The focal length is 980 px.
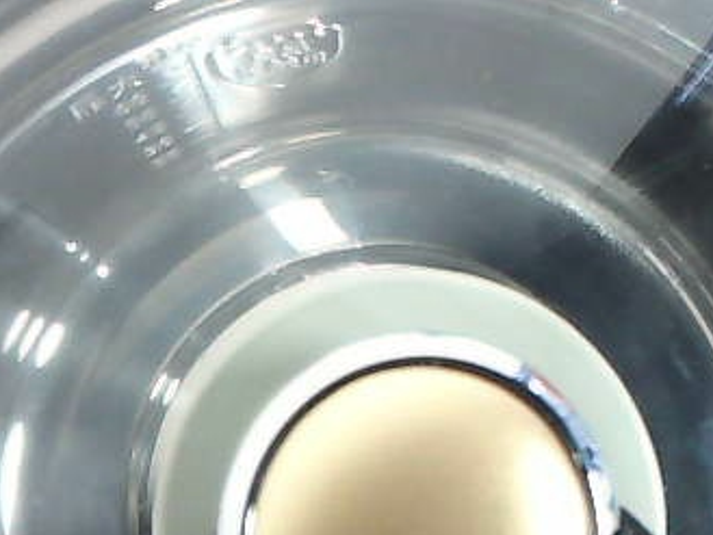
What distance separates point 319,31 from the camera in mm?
196

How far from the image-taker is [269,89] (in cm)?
20.3

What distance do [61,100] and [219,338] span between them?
0.061 meters

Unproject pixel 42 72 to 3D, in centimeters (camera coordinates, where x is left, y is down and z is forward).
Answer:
(5.6, -3.5, 18.4)

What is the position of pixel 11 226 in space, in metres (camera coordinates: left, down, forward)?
(0.066, -0.008, 0.198)

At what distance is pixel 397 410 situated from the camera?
0.335ft

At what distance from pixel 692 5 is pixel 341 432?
123 mm

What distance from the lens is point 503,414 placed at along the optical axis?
0.101 metres

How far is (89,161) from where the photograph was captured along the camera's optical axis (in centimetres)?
19.9

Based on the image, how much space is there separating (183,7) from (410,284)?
0.070 metres

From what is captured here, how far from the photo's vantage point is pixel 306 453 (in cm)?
10.1

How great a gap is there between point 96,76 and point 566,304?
0.370ft

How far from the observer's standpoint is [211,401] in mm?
155

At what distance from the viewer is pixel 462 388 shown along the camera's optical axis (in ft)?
0.336

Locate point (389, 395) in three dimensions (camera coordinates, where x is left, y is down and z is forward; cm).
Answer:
(-0.3, 1.3, 10.3)

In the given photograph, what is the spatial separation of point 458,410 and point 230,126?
12.0 centimetres

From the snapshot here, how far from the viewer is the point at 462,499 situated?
9.9 cm
